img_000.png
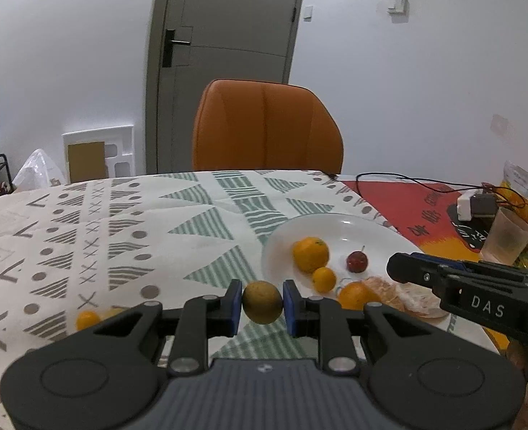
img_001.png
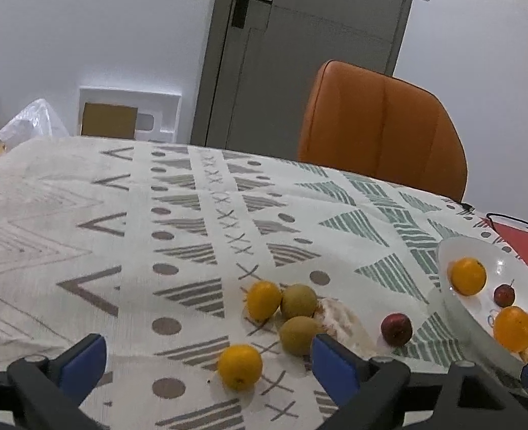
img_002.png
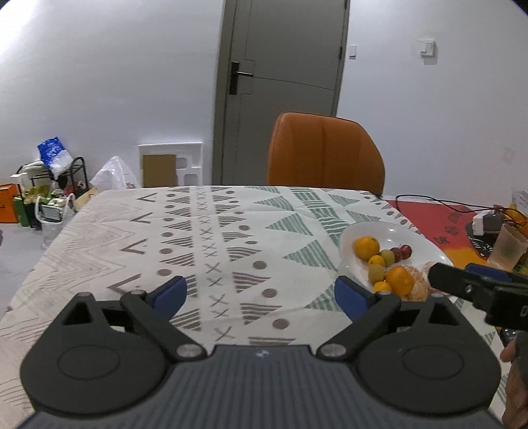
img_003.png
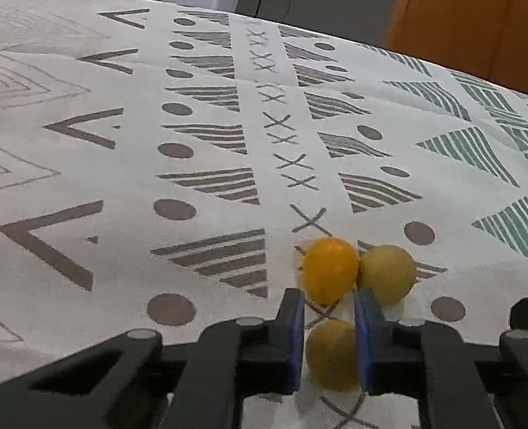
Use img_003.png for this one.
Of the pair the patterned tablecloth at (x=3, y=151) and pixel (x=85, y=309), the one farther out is the patterned tablecloth at (x=3, y=151).
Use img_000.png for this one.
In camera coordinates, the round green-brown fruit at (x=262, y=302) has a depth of 0.127 m.
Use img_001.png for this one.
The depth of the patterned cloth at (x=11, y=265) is 0.223 m.
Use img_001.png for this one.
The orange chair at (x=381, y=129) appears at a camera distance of 0.840 m.
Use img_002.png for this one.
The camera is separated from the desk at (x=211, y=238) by 0.372 m.
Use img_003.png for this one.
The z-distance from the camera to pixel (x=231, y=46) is 0.373 m.
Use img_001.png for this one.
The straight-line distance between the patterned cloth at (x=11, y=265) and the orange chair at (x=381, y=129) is 0.801 m.
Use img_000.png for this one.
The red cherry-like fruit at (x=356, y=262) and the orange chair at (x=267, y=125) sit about 0.578 m from each other.
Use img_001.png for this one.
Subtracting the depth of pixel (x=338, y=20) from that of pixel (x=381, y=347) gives -1.296 m.
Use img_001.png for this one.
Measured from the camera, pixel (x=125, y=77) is 1.508 m away.
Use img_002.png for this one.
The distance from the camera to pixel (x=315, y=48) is 1.397 m.
